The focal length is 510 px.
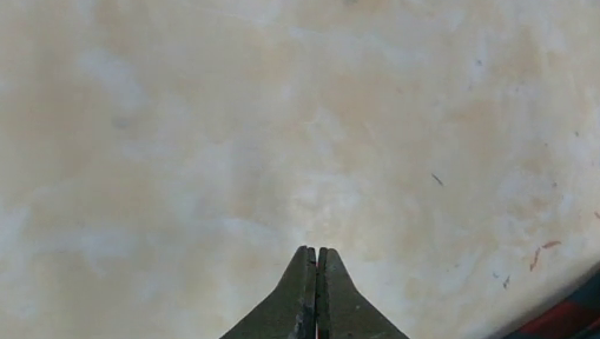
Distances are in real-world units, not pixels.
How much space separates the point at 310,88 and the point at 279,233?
5.8cm

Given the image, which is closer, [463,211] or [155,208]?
[155,208]

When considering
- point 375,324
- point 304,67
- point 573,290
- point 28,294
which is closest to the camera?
point 375,324

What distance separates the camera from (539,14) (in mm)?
239

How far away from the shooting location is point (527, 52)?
237 millimetres

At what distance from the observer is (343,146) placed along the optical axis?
0.677ft

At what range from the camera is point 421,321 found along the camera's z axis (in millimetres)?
217

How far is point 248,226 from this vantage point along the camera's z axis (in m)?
0.193

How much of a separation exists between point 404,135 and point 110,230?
0.122m

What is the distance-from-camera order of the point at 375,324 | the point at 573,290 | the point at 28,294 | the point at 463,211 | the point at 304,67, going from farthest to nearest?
the point at 573,290
the point at 463,211
the point at 304,67
the point at 28,294
the point at 375,324

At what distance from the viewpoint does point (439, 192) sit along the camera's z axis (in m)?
0.220

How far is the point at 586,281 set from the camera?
24.7cm

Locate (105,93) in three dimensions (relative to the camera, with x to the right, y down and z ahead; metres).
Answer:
(-0.067, -0.026, 0.178)

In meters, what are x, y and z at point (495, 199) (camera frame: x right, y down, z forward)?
(0.090, 0.014, 0.230)

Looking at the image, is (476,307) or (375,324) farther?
(476,307)

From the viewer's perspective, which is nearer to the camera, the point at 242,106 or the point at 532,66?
the point at 242,106

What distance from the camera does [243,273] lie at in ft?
0.631

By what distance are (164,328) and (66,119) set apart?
8.1 centimetres

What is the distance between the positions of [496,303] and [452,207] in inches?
2.04

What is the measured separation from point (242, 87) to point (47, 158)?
71 mm

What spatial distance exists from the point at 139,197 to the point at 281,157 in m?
0.054

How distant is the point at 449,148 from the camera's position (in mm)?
222

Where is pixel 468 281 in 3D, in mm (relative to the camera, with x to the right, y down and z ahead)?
(76, 51, 225)
